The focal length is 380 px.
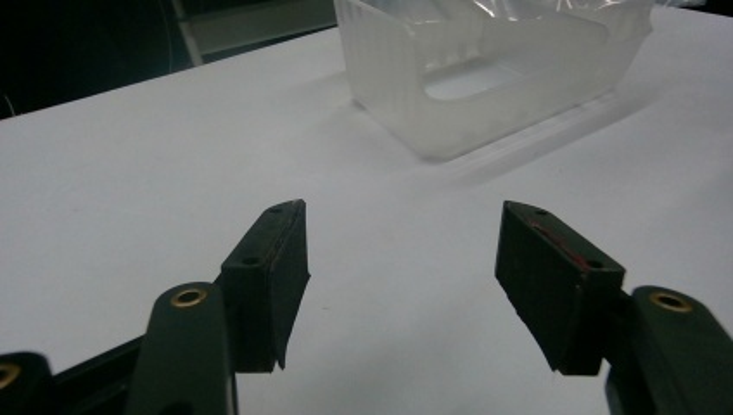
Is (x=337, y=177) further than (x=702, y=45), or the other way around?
(x=702, y=45)

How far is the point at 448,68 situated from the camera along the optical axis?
0.374 metres

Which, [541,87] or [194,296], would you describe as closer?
[194,296]

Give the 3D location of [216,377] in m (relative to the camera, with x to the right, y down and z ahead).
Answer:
(-0.020, 0.023, 0.050)

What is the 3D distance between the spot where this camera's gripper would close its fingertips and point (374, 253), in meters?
0.102

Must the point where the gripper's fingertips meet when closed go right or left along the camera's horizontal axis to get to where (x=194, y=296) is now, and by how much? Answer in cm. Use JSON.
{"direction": "left", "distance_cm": 4.1}

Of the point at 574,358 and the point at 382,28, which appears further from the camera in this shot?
the point at 382,28

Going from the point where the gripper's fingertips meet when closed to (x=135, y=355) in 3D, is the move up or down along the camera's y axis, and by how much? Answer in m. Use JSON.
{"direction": "down", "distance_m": 0.017}

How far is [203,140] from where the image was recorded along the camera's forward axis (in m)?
0.304

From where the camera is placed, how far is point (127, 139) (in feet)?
1.017

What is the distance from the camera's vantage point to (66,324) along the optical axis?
0.190 metres

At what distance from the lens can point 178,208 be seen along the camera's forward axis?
9.76 inches

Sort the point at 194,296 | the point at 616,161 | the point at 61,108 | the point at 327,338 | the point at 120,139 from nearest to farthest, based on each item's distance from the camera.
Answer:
the point at 194,296, the point at 327,338, the point at 616,161, the point at 120,139, the point at 61,108

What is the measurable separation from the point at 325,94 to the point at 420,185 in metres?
0.152

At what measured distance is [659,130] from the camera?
28.8 centimetres

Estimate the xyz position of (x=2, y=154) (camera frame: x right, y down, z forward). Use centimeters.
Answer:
(-29.4, -4.3, 30.1)

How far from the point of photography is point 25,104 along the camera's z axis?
1.463 m

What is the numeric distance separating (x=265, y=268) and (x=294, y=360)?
0.118 m

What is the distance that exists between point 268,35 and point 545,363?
1740mm

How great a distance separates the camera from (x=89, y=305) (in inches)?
7.77

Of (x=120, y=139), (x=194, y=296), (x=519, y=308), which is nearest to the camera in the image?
(x=194, y=296)

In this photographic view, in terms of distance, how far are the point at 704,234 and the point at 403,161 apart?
184 millimetres

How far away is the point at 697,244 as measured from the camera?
0.208 metres

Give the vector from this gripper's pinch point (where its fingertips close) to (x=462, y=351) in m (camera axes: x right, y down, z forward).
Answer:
(0.034, 0.058, 0.057)

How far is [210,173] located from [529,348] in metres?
0.233

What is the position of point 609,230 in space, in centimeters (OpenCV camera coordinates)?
(14.2, 1.3, 21.8)

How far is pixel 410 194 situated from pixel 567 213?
9.7 cm
